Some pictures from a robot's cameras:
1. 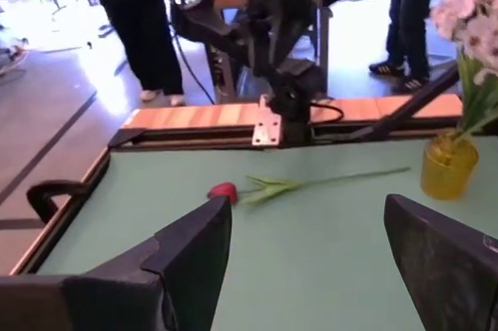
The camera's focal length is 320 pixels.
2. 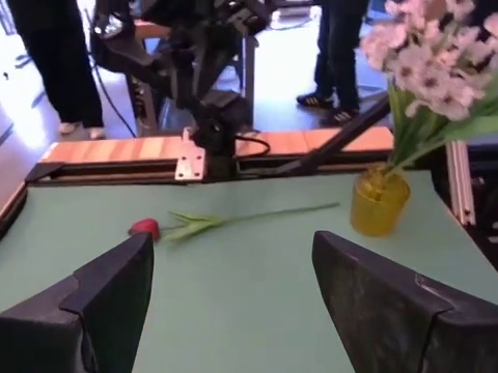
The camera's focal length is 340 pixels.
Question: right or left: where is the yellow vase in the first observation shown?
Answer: right

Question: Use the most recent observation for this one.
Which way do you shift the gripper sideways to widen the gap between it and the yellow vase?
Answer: left

